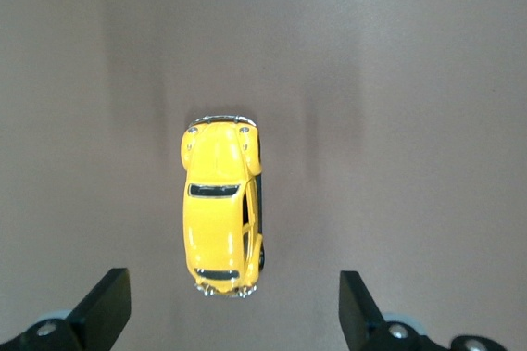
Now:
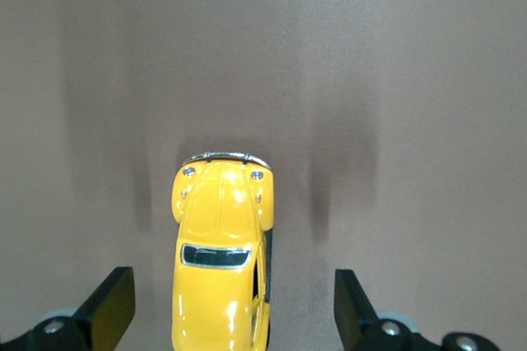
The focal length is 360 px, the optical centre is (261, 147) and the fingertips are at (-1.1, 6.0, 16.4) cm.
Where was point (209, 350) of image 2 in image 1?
[213, 263]
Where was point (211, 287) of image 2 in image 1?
[211, 213]
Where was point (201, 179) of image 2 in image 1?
[202, 135]
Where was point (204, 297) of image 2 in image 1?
[206, 221]
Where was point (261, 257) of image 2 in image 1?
[250, 193]
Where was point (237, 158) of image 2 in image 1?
[229, 119]
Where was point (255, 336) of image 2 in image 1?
[248, 254]
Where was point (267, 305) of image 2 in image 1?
[259, 234]
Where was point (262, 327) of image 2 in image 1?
[254, 248]
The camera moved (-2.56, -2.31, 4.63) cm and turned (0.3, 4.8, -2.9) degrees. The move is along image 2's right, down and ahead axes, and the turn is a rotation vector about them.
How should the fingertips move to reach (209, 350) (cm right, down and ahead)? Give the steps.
Same point in image 1: (213, 263)
Lens distortion: small
Without the rotation = (213, 263) rotated by (-0.3, -4.8, 2.9) degrees = (176, 264)
Parallax in y = 264 - 350 = -86 px
Pixels from centre = 264 - 147 = 117 px
Depth = (focal length * move down - pixels from centre * move ahead) / parallax = (360 * (-2.31) - 117 * 4.63) / (-86) = (-831.6 - 541.71) / (-86) = -1373.31 / (-86) = 16.0 cm
Right of the camera = (x - centre x) * depth / focal length = (209 - 261) * 16.0 / 360 = -2.3 cm
Down from the camera = (y - centre y) * depth / focal length = (350 - 147) * 16.0 / 360 = 9.0 cm
Offset = (right, down, depth) - fingertips = (-2.3, 9.0, 16.0) - (-1.1, 6.0, 16.4) = (-1.2, 3.0, -0.4) cm
If I closed now, would that point be between the fingertips? no
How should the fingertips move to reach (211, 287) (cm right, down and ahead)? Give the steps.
Same point in image 1: (211, 213)
Lens distortion: small
Without the rotation = (211, 213) rotated by (-0.3, -4.8, 2.9) degrees = (176, 213)
Parallax in y = 213 - 287 = -74 px
Pixels from centre = 213 - 147 = 66 px
Depth = (focal length * move down - pixels from centre * move ahead) / parallax = (360 * (-2.31) - 66 * 4.63) / (-74) = (-831.6 - 305.58) / (-74) = -1137.18 / (-74) = 15.4 cm
Right of the camera = (x - centre x) * depth / focal length = (211 - 261) * 15.4 / 360 = -2.1 cm
Down from the camera = (y - centre y) * depth / focal length = (287 - 147) * 15.4 / 360 = 6.0 cm
Offset = (right, down, depth) - fingertips = (-2.1, 6.0, 15.4) - (-1.1, 6.0, 16.4) = (-1.0, 0.0, -1.0) cm
If I closed now, would that point be between the fingertips? yes
